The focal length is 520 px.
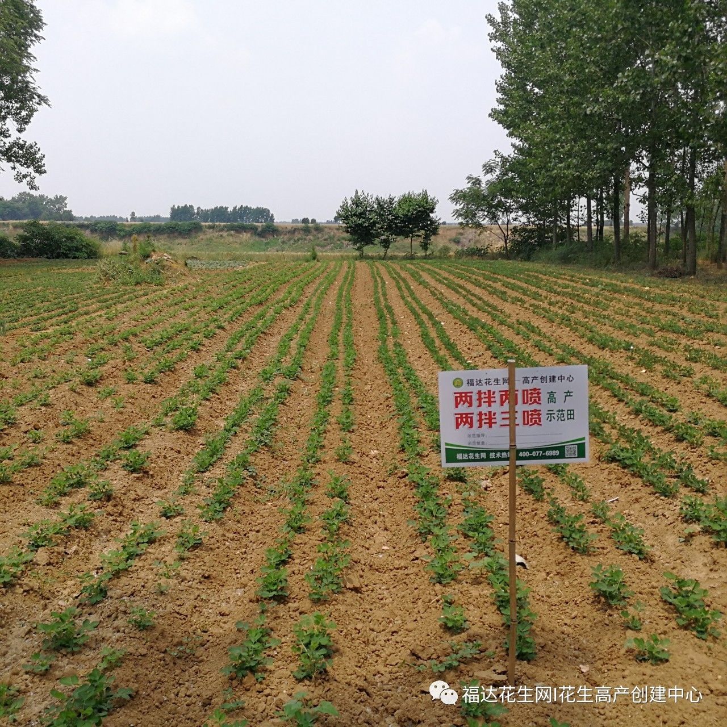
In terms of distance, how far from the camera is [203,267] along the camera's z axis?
32.9 meters

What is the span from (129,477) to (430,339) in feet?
29.7

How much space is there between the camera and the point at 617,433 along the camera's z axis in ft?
24.6

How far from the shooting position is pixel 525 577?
479cm

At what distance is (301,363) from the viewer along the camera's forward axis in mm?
12461

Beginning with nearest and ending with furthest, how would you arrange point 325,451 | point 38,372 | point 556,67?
point 325,451
point 38,372
point 556,67

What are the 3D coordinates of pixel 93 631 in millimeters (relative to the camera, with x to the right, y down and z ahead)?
(-2131, 2117, 4094)

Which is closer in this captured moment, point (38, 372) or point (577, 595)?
point (577, 595)

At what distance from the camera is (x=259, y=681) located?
363 centimetres

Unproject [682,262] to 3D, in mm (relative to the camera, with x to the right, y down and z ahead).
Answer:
(14566, -4622, 23656)

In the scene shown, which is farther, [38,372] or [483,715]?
[38,372]

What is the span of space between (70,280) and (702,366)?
2307 centimetres

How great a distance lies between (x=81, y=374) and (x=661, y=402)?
1000 centimetres

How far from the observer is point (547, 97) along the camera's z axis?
83.5ft

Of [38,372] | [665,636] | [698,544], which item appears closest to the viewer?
[665,636]

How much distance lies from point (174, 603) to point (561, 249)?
36.3 metres

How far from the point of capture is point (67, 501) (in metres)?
5.88

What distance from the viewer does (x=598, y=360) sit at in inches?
411

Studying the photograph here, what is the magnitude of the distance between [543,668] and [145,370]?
9.19 meters

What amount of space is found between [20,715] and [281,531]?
2.65m

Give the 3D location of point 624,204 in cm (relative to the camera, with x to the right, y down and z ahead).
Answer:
(1359, -827, 2702)

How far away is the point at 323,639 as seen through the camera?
3.77m

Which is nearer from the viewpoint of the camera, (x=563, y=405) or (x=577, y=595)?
(x=563, y=405)
